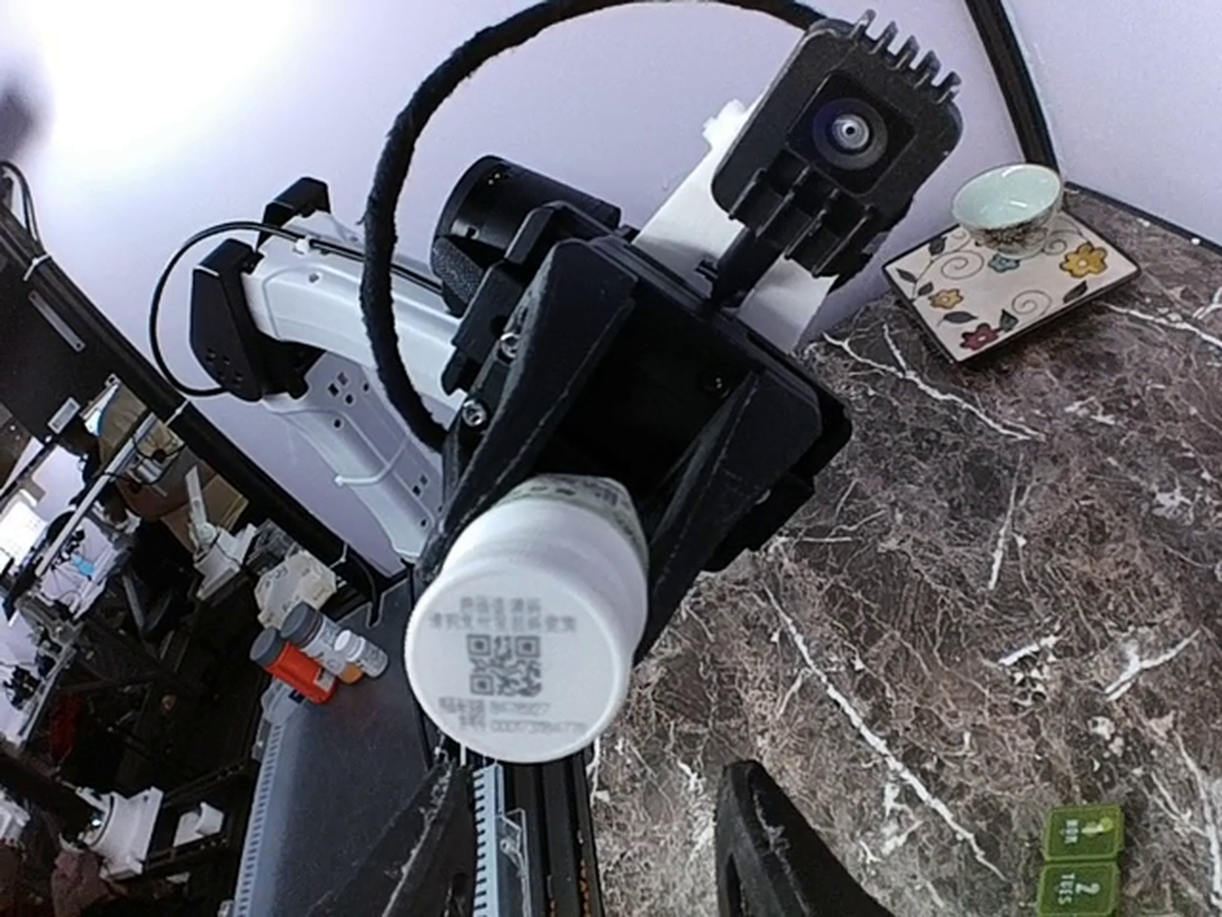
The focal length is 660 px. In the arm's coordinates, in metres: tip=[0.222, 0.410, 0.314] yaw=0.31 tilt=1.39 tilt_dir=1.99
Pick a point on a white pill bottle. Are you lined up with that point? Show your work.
White pill bottle: pixel (527, 625)
Spot straight below the gripper: (595, 792)
Error right in the picture ≈ 0.017 m (measured parallel to the ground, though from here the point appears left of the landing spot)
Error up in the picture ≈ 0.001 m
Picture right, in the arm's axes = (cos(yaw), sin(yaw)) = (cos(0.31), sin(0.31)) = (0.952, 0.305)
Picture up, in the arm's axes = (-sin(yaw), cos(yaw)) = (-0.305, 0.952)
Move = error right · picture right + error up · picture up = 0.017 · (0.952, 0.305) + 0.001 · (-0.305, 0.952) = (0.016, 0.006) m
Target = tip + move = (0.222, 0.410) + (0.016, 0.006) = (0.238, 0.416) m
Length of the move = √(0.016² + 0.006²) = 0.017 m
Lined up (within 0.02 m)? 0.017 < 0.02, so yes
